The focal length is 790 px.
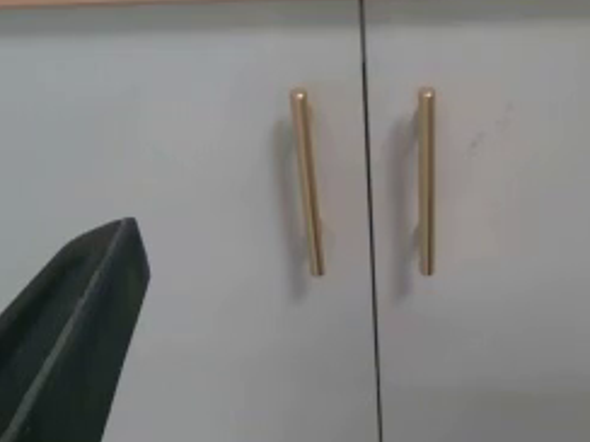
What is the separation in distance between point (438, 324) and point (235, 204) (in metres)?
0.20

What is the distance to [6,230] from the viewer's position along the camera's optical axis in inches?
24.17

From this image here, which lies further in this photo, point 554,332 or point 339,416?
point 339,416

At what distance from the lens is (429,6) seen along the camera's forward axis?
0.48 meters

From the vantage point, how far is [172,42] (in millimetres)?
515

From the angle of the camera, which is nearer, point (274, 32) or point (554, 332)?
point (274, 32)

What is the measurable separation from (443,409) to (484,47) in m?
0.34

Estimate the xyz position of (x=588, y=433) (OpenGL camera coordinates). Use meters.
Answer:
(0.275, -0.200, -0.698)

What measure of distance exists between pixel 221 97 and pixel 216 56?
2.9cm

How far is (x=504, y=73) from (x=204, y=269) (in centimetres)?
27.1

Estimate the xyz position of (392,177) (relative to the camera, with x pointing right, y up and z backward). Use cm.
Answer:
(7.0, 3.0, -55.9)

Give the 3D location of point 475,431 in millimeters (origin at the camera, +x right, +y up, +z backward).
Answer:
(167, -198, -708)

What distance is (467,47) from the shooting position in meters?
0.50

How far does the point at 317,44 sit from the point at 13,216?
0.27 metres

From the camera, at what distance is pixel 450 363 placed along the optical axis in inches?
26.00

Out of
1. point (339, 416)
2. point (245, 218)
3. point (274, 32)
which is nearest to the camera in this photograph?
point (274, 32)

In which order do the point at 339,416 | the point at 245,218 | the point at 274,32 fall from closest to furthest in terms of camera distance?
1. the point at 274,32
2. the point at 245,218
3. the point at 339,416

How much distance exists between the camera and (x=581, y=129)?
20.56 inches

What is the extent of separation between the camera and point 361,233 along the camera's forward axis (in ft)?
1.93

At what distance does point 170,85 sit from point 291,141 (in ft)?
0.29

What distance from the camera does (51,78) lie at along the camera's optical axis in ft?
1.77

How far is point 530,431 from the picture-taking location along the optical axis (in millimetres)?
702
